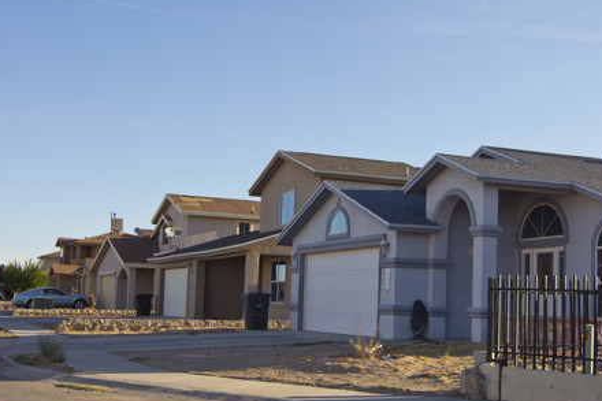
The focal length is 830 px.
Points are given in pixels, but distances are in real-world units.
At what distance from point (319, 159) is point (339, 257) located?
40.2 feet

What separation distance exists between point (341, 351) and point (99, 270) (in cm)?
4400

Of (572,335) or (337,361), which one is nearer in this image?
(572,335)

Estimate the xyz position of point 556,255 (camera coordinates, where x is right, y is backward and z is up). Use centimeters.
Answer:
(666, -2169, -143)

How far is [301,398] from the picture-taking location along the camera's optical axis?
1259 centimetres

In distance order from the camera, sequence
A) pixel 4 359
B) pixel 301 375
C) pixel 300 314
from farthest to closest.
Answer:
1. pixel 300 314
2. pixel 4 359
3. pixel 301 375

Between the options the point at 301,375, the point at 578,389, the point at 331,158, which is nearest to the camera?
the point at 578,389

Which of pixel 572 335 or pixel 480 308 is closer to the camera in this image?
pixel 572 335

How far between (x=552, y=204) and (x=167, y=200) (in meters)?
32.1

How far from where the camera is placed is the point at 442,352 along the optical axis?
1872 centimetres

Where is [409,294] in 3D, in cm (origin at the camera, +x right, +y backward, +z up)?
(290, -2214, -252)

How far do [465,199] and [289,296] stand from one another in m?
12.8

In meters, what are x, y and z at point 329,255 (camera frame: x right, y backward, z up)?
(0.89, -26.35, -1.74)

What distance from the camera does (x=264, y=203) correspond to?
40.8m

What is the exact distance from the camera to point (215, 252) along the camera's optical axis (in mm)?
35805

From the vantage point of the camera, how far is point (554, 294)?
11.8 m

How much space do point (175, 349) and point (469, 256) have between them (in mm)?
8349

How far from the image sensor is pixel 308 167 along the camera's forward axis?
116 feet

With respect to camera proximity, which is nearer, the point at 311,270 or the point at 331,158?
the point at 311,270

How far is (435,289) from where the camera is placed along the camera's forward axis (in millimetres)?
22188

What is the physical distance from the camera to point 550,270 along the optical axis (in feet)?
71.7

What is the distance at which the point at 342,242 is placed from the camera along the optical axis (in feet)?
81.5

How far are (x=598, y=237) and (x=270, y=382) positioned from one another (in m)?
9.84
